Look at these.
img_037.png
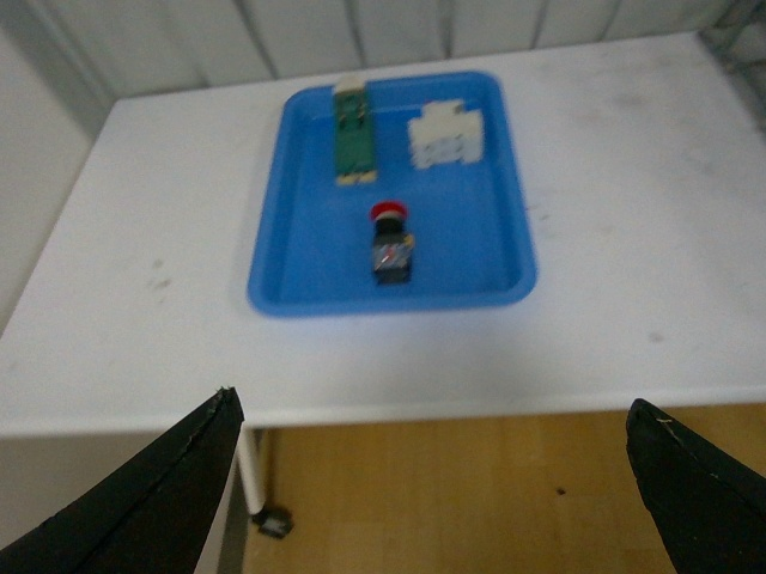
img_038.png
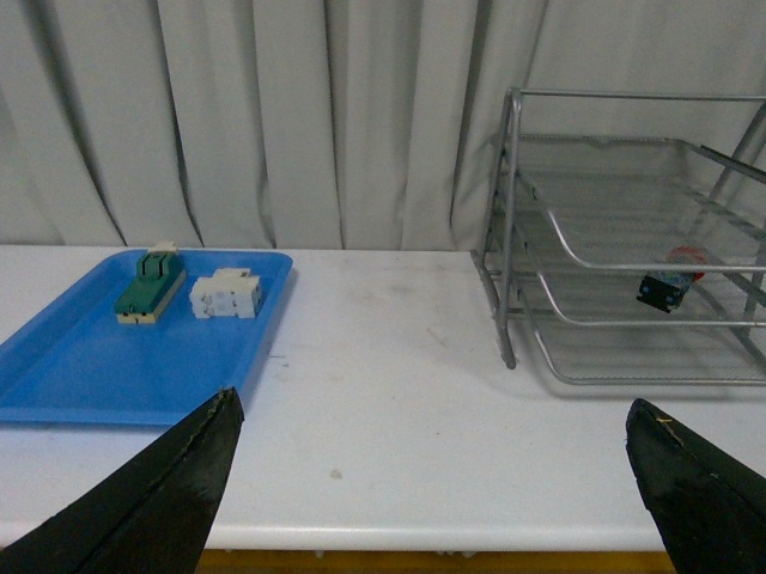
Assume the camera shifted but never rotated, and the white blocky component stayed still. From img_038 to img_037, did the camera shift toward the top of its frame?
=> No
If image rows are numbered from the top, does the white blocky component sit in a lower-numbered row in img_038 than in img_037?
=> No
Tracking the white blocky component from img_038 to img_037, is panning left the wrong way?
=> Yes
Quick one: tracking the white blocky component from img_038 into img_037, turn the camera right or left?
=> Right
